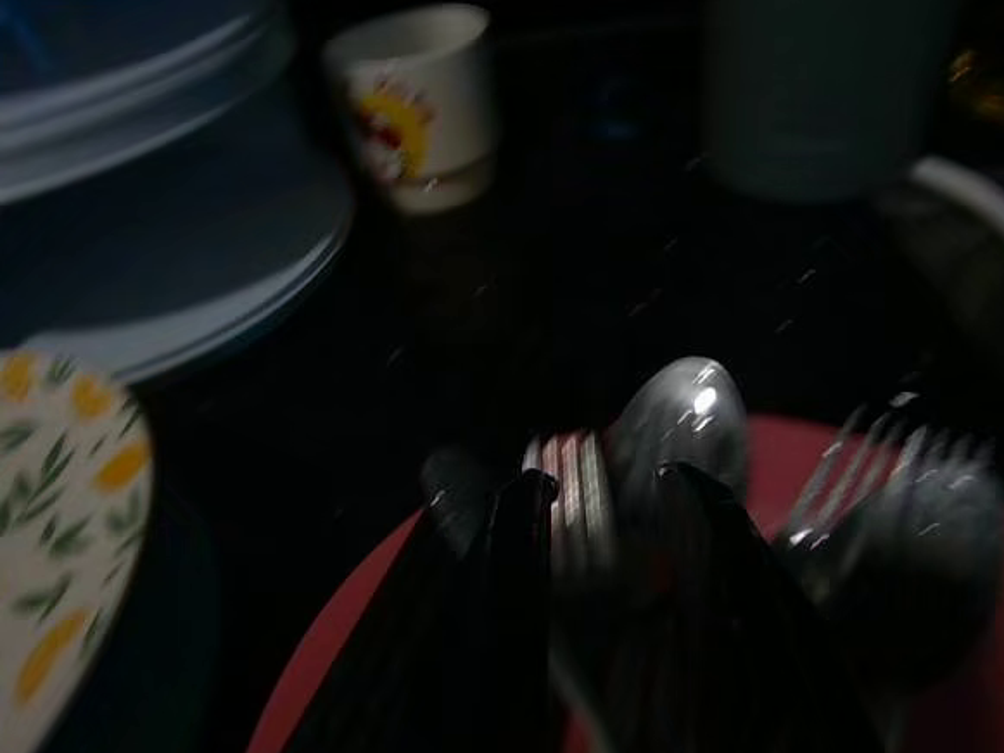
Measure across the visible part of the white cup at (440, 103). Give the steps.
Real size ≈ 7.3 cm
Opposite edges: (351, 133), (490, 87)
Size in pixels = √((490 − 351)² + (133 − 87)²) = 146 px
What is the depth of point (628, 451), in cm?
20.4
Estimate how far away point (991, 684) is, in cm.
16.1
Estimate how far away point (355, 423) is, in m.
0.271
